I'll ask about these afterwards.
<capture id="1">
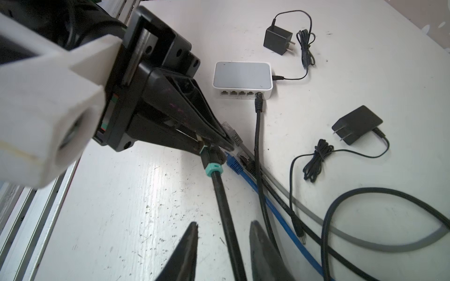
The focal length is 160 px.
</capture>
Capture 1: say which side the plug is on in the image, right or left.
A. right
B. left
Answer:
A. right
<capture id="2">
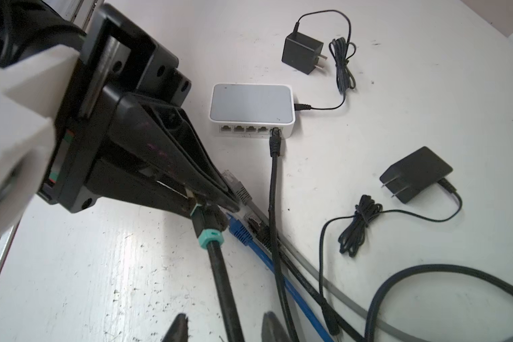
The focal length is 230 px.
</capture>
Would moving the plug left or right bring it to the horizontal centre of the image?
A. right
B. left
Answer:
B. left
